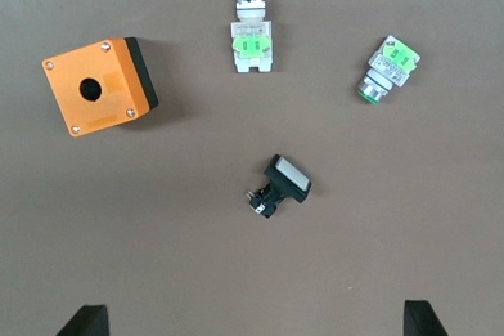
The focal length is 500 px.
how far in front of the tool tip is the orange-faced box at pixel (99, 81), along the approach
In the pointing direction, the distance still to close between the jaws and the orange-faced box at pixel (99, 81) is 30.0 cm.
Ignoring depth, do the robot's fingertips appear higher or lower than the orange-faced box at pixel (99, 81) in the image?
In the image, the robot's fingertips appear lower than the orange-faced box at pixel (99, 81).
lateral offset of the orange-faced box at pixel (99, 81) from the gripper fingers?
To line the gripper up with the orange-faced box at pixel (99, 81), it needs to move 16.6 cm to the left.
